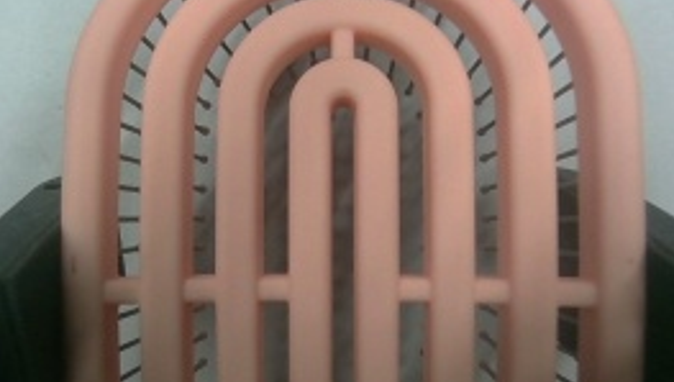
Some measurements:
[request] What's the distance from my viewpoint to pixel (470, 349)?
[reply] Around 6.9 cm.
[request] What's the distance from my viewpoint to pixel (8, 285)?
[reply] Around 6.1 cm.
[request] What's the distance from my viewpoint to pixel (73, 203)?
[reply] Around 7.3 cm.
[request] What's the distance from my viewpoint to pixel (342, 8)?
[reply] Around 7.3 cm.
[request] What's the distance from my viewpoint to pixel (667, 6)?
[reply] Around 10.7 cm.
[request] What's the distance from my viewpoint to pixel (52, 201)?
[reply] Around 8.2 cm.
